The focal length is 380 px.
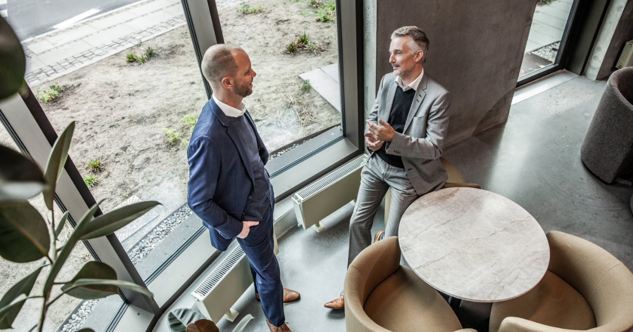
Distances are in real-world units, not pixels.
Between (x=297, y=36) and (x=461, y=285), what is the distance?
7.05ft

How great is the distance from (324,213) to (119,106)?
1.70 m

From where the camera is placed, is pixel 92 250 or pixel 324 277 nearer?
pixel 92 250

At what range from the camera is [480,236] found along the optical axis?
2.18 m

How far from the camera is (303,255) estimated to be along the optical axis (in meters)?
3.05

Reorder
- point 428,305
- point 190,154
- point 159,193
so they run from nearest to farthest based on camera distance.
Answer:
point 190,154 → point 428,305 → point 159,193

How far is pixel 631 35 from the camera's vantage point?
4.54 metres

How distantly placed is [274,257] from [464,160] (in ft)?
7.96

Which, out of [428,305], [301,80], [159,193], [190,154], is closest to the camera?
[190,154]

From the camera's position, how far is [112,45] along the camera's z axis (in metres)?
2.00

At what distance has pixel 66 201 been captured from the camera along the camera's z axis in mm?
1843

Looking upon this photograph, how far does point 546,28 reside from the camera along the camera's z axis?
15.6 feet

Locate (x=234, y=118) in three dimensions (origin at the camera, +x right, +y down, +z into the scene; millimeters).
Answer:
(-404, -235, 1887)

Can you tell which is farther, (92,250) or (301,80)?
(301,80)

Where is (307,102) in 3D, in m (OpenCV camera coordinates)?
(-0.08, -0.56, 3.37)

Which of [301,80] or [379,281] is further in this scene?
[301,80]

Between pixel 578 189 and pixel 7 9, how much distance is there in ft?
13.7

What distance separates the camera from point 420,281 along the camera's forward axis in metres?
2.20

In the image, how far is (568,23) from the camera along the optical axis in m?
4.68

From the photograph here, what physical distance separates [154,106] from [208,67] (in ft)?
2.40

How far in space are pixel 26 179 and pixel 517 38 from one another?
13.3ft

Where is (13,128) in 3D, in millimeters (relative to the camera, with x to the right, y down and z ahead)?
(-1232, -151, 1560)

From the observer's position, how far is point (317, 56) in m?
3.19
